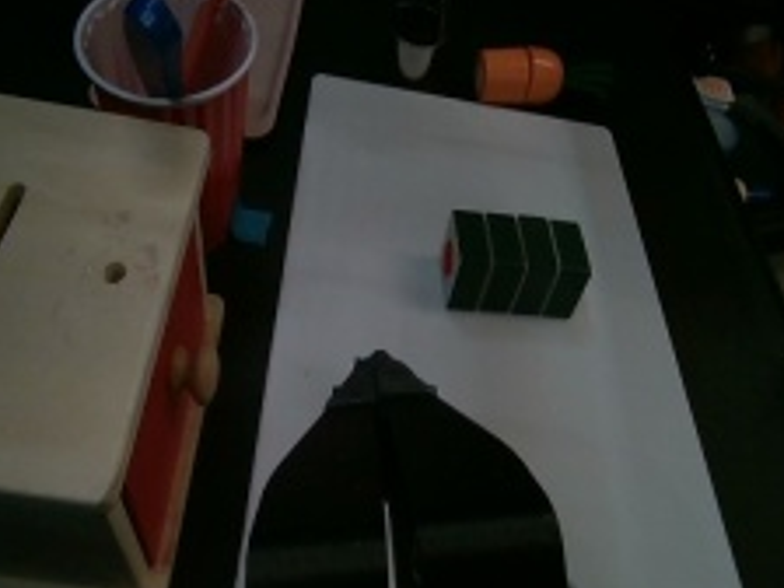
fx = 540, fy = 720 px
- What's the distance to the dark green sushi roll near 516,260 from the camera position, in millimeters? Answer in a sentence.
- From where the picture was taken, the dark green sushi roll near 516,260 is about 345 millimeters away.
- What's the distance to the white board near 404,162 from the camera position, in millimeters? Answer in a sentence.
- From where the picture was taken, the white board near 404,162 is about 447 millimeters away.
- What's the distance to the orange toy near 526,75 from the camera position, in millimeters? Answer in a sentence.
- From where the picture was taken, the orange toy near 526,75 is about 492 millimeters away.
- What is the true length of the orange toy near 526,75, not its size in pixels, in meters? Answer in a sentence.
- The estimated length of the orange toy near 526,75 is 0.079 meters.
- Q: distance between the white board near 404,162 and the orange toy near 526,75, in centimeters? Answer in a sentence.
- Between the white board near 404,162 and the orange toy near 526,75, the distance is 14.2 centimeters.
